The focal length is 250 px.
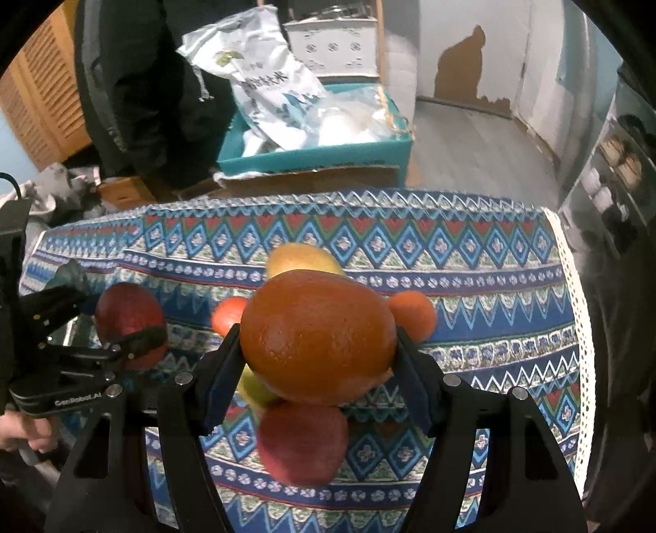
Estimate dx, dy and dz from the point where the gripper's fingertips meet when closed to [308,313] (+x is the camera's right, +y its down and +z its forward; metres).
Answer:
(-0.004, -0.020, -0.042)

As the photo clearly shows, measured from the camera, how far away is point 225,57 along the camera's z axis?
1.049 ft

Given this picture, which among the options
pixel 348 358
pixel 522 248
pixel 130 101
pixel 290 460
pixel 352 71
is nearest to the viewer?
pixel 348 358

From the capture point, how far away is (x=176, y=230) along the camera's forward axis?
0.294 meters

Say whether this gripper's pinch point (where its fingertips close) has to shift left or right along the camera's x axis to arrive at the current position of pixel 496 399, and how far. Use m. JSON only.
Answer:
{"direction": "right", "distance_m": 0.059}

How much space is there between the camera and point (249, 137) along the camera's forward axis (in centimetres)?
48.6

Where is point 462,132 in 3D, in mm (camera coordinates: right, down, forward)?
(724, -663, 983)

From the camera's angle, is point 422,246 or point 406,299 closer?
point 406,299

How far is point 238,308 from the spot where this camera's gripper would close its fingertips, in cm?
10.6

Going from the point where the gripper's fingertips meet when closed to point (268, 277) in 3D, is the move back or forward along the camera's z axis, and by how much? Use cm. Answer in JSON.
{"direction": "forward", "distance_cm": 7.6}

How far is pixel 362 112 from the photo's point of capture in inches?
15.14

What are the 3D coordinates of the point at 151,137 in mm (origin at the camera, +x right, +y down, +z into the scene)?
(-391, -301, 448)

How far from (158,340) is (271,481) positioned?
15.1cm

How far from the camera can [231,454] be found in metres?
0.172

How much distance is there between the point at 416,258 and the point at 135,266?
0.340m

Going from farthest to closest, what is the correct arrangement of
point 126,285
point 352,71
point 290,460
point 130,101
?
point 352,71
point 130,101
point 126,285
point 290,460

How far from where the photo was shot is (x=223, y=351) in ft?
0.281

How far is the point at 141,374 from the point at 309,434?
0.203 m

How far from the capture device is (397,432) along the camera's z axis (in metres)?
0.174

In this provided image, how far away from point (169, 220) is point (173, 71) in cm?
40.3

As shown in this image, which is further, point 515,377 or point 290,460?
point 515,377

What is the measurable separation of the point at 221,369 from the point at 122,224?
404 millimetres

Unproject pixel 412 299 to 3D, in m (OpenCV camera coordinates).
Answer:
(0.078, 0.028, 0.195)

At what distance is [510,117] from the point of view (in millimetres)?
1064

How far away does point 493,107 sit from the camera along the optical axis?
1059 mm

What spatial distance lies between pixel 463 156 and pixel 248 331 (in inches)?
44.54

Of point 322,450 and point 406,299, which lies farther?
point 406,299
